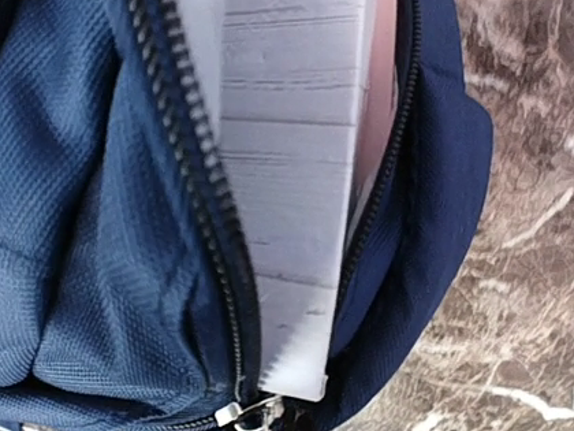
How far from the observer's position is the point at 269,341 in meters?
0.088

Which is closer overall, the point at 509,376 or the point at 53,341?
the point at 53,341

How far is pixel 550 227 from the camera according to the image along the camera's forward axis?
0.189 meters

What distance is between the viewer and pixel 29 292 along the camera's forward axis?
0.262 feet

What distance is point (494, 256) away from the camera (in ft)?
0.640

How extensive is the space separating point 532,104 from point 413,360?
5.04 inches

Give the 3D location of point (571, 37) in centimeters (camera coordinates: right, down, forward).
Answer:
(13.0, -7.8, 17.4)

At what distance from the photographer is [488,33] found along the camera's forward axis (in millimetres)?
182

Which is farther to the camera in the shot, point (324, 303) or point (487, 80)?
point (487, 80)

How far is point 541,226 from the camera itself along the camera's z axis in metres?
0.189

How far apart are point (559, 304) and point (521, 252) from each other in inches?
1.33

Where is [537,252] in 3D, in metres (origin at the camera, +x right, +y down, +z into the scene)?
(0.113, 0.018, 0.191)

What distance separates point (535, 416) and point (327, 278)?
0.191m

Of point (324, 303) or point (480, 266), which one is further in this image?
point (480, 266)

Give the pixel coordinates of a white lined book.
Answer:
(289, 122)

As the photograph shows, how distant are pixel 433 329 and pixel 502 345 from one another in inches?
1.39

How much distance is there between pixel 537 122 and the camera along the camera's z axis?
18.3 centimetres

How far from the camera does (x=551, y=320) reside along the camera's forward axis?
19.4 centimetres
